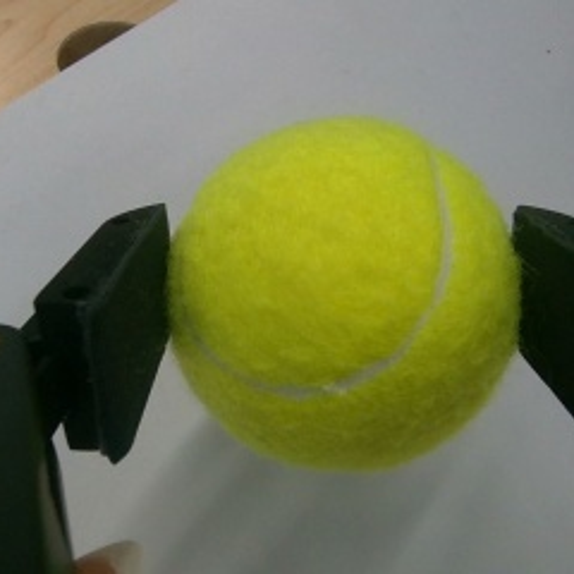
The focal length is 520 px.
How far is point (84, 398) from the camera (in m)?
0.076
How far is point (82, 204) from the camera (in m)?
0.190
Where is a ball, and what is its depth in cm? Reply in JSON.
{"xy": [343, 292], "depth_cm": 6.6}
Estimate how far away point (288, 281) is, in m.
0.068
